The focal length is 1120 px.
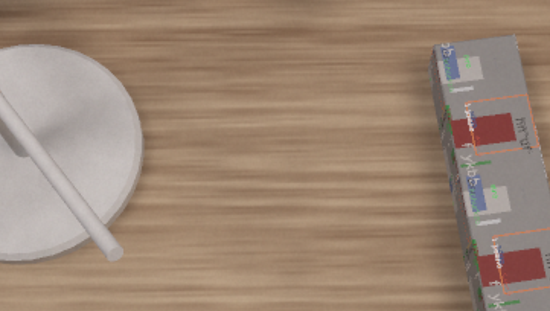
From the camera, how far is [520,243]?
56.0 cm

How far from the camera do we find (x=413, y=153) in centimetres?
61.7

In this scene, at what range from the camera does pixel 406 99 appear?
0.627 meters

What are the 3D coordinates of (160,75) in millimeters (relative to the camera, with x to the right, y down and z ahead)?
(-64, -45, 638)

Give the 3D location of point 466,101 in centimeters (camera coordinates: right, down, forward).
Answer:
(10.1, -2.8, 58.7)

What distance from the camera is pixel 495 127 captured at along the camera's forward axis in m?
0.582

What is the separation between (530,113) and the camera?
0.583 m

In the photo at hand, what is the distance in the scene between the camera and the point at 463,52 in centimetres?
59.7

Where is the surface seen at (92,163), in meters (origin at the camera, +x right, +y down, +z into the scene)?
(-0.096, 0.004, 0.606)

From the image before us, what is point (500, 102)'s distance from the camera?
58.6 cm

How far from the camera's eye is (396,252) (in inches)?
23.55

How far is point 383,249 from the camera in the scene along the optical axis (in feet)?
1.965

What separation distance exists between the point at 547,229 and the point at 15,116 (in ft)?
0.953
